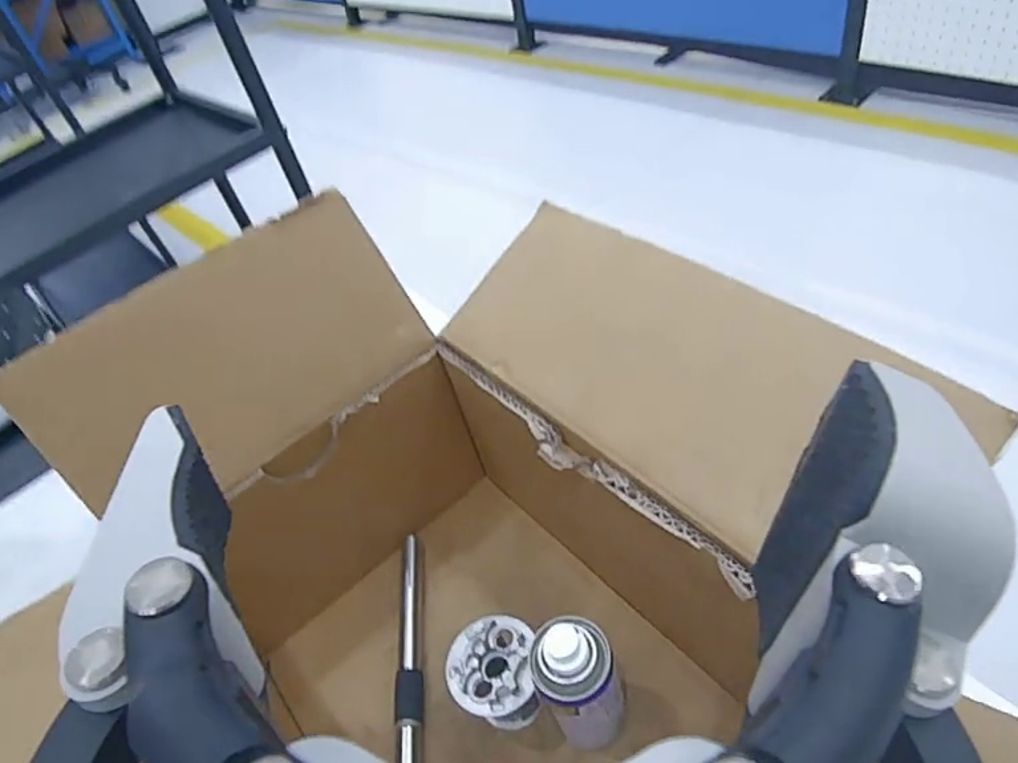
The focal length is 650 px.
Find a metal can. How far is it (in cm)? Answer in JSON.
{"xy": [574, 669], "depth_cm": 32.1}
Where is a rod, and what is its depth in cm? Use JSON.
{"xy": [409, 684], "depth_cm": 41.2}
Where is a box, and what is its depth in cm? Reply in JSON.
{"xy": [344, 426], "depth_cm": 41.2}
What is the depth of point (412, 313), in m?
0.430
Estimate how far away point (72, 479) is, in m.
0.342
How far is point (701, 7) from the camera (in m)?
2.273
